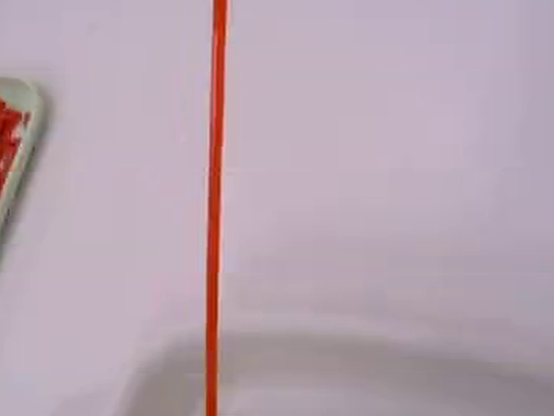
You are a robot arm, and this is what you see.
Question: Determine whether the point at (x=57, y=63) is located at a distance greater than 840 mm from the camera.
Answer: no

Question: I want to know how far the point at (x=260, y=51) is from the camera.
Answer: about 340 mm

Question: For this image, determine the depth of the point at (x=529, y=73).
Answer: about 293 mm

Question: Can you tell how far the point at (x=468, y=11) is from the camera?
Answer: about 318 mm

